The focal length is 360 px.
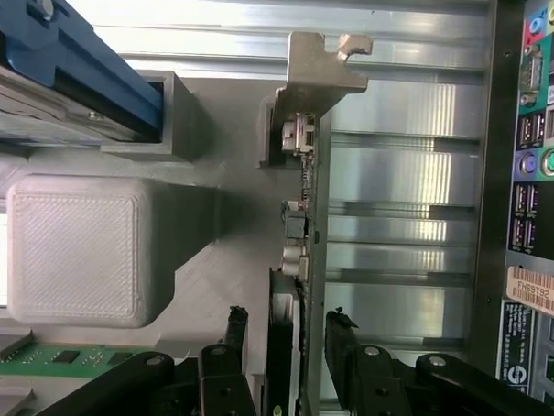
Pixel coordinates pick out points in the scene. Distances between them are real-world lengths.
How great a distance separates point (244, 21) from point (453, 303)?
20.6cm

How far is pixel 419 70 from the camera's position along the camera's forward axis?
208 mm

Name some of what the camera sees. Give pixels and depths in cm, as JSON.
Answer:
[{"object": "upright gpu", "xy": [313, 215], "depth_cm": 12.9}]

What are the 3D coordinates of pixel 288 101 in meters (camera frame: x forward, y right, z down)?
(0.104, 0.003, -0.031)

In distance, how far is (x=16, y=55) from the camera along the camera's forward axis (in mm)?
74

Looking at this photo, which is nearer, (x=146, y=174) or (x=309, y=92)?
(x=309, y=92)

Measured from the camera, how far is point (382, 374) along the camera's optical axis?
3.58 inches

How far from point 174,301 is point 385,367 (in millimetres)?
143

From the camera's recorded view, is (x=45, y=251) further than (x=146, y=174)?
No

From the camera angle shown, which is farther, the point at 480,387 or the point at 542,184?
the point at 542,184

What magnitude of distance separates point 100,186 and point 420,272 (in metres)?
0.194

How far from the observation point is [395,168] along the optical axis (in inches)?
8.30

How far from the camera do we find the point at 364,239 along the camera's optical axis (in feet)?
0.698

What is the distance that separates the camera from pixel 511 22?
0.191m

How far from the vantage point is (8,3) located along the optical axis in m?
0.067

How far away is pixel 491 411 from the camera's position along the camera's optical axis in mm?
80

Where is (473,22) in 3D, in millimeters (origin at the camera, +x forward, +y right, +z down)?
(207, 113, -106)

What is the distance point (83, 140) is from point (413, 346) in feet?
0.699
